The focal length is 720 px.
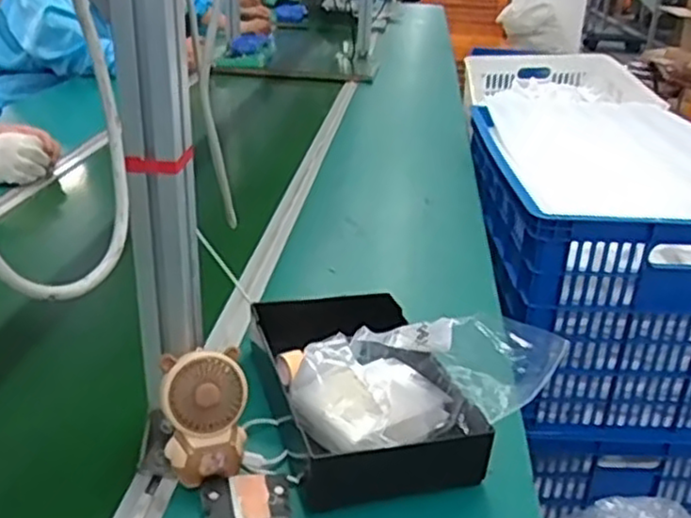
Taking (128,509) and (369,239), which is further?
(369,239)

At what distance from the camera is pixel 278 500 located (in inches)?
22.59

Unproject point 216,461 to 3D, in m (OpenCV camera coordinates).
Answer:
(-0.104, 0.163, 0.579)

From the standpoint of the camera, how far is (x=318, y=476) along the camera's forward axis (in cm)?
56.3

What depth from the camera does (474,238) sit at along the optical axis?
1166mm

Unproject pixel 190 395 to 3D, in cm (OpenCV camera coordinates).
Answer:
(-12.5, 11.0, 58.0)

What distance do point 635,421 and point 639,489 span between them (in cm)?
13.4

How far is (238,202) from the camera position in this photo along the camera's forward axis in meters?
2.147

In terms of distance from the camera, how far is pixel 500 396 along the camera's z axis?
0.644 meters

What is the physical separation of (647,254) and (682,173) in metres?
0.394

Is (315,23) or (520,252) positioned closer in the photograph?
(520,252)

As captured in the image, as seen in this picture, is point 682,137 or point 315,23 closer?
point 682,137

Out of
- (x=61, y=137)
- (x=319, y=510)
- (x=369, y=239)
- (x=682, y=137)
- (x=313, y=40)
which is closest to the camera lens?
(x=319, y=510)

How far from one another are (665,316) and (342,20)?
2.026 m

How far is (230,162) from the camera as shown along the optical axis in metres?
2.142

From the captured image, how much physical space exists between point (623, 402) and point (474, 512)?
2.310 feet

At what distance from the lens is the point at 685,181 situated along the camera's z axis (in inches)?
54.72

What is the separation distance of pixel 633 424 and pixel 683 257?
0.307 metres

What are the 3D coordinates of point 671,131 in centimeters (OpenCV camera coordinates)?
(67.5, -26.4, 148.9)

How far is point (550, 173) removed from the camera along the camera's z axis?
5.217 feet

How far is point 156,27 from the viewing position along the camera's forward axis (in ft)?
1.607

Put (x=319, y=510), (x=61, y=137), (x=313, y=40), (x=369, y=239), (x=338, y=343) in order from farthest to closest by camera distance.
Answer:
(x=313, y=40) > (x=61, y=137) > (x=369, y=239) > (x=338, y=343) > (x=319, y=510)

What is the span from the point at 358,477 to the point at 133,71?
1.154 ft
